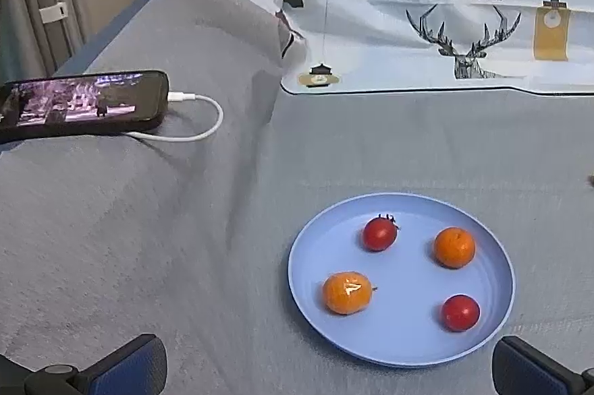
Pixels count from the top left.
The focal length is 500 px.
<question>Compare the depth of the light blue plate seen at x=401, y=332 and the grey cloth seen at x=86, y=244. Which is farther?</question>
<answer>The light blue plate is further away.</answer>
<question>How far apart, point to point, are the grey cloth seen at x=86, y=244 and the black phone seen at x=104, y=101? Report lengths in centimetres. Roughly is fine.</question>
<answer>approx 14 centimetres</answer>
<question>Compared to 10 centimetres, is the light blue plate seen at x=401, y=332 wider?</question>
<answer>yes</answer>
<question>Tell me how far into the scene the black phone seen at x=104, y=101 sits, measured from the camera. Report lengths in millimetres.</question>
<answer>Looks like 364 millimetres.</answer>
